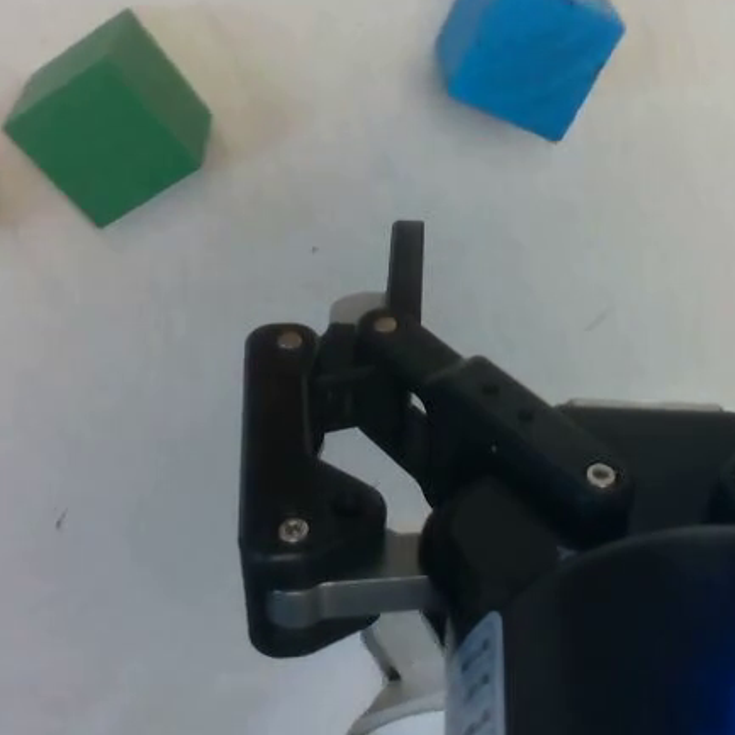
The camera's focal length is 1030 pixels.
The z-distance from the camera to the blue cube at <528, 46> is 366 mm.
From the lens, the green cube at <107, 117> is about 367 mm away.
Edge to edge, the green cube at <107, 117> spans 66 mm.
